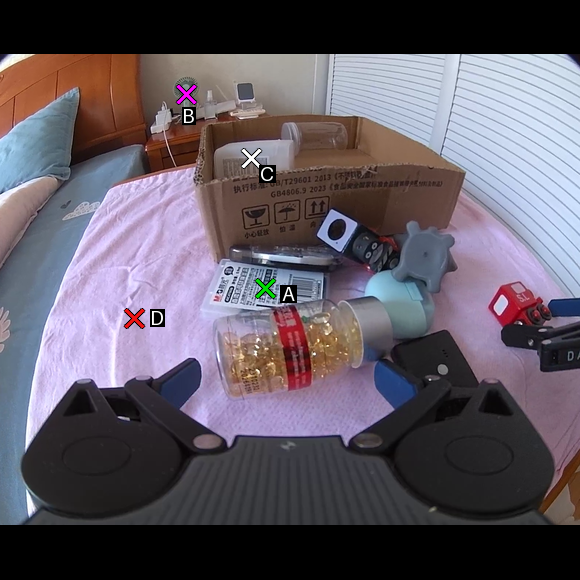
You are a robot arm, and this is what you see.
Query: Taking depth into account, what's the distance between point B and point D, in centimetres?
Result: 103.1
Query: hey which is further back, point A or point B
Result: point B
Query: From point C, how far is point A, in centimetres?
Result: 15.7
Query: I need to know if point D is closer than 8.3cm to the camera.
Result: no
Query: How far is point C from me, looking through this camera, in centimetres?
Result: 26.4
